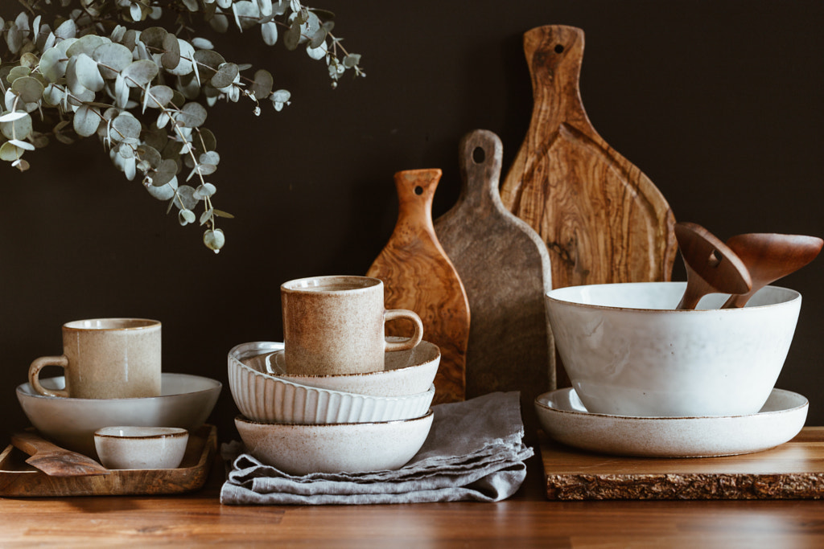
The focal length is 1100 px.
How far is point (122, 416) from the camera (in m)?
1.030
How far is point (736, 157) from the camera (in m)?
1.173
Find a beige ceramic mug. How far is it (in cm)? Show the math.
Pixel: (339, 325)
Opposite edges: (283, 323), (422, 329)
Size in the image = sqrt((422 - 283)^2 + (329 - 323)^2) = 139 px
Physical size ≈ 12.3 cm
Distance = focal length * physical size / size in the image = 1100 * 12.3 / 139 = 97.3 cm
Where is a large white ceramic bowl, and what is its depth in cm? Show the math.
Pixel: (670, 349)
Opposite edges: (556, 342), (786, 354)
Size in the image = sqrt((786 - 556)^2 + (354 - 342)^2) = 230 px
Physical size ≈ 20.6 cm
Distance = focal length * physical size / size in the image = 1100 * 20.6 / 230 = 98.5 cm
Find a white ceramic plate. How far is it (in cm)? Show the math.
Pixel: (671, 430)
Opposite edges: (542, 424), (799, 430)
Size in the image = sqrt((799 - 542)^2 + (430 - 424)^2) = 257 px
Physical size ≈ 23.0 cm
Distance = focal length * physical size / size in the image = 1100 * 23.0 / 257 = 98.4 cm
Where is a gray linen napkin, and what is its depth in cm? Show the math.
Pixel: (433, 473)
Opposite edges: (220, 501), (531, 448)
Size in the image = sqrt((531 - 220)^2 + (501 - 448)^2) = 315 px
Physical size ≈ 28.1 cm
Distance = focal length * physical size / size in the image = 1100 * 28.1 / 315 = 98.1 cm
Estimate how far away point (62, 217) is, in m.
1.204
